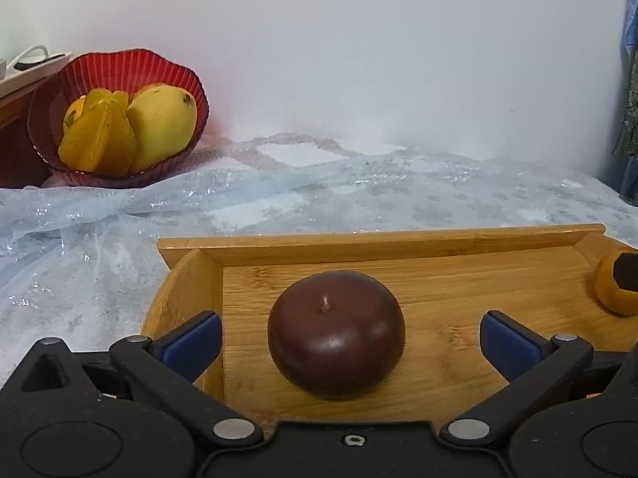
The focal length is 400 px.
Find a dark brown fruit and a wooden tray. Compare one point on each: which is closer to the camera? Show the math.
Dark brown fruit: pixel (336, 333), depth: about 16.6 cm
Wooden tray: pixel (463, 254), depth: about 29.7 cm
Comparison: 16.6 < 29.7
Closer to the camera: dark brown fruit
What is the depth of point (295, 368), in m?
0.164
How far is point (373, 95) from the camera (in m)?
0.570
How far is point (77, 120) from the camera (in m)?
0.300
